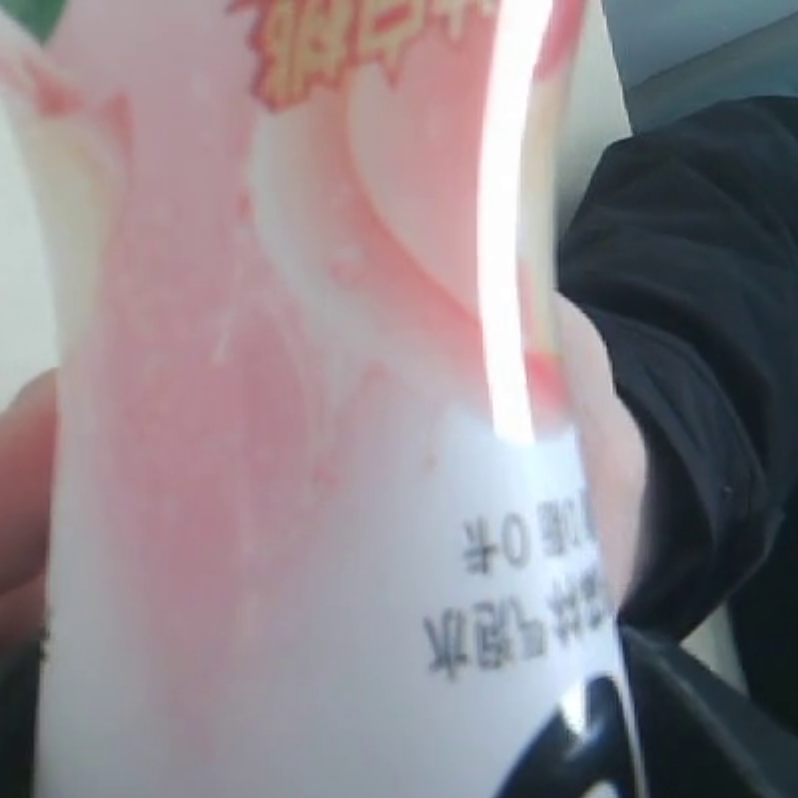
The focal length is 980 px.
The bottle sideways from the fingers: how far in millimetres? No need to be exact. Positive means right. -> -3
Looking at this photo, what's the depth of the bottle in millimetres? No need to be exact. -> 69
